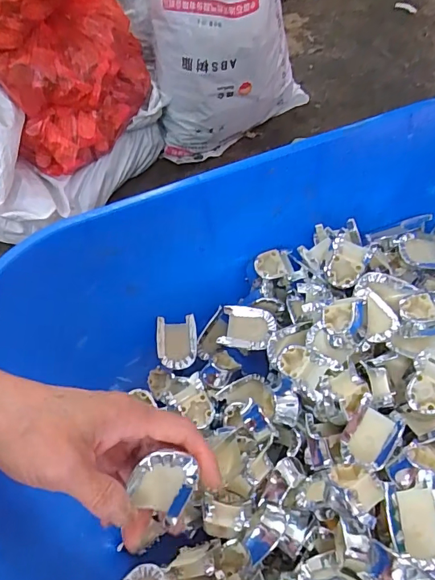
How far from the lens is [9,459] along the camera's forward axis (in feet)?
0.734

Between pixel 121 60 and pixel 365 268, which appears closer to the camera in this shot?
pixel 365 268

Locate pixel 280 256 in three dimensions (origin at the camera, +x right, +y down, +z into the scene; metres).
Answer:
(0.066, -0.035, 0.457)

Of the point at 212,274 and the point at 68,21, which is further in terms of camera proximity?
the point at 68,21

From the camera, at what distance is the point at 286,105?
137.8 cm

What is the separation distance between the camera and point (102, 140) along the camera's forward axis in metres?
1.095

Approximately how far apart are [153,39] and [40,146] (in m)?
0.439

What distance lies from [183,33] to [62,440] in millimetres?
1104

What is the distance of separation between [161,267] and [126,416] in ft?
0.702

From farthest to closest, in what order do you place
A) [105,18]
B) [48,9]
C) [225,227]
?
[105,18], [48,9], [225,227]

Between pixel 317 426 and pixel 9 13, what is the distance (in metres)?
0.935

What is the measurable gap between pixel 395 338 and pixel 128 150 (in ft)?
3.213

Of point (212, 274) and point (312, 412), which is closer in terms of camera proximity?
point (312, 412)

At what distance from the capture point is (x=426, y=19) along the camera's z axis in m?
1.706

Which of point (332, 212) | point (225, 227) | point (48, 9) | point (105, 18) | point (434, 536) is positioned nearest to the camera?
point (434, 536)

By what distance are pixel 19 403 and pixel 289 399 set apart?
0.226 meters

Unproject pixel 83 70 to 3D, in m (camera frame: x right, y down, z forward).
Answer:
(-0.293, -0.481, 0.966)

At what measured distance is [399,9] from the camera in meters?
1.779

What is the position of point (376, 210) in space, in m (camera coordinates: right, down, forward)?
(0.181, -0.090, 0.501)

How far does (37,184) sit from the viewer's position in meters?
1.073

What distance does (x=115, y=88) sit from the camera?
105.1cm

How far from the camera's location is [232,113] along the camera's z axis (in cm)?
121.2

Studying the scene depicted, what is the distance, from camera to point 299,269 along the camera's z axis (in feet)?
1.512
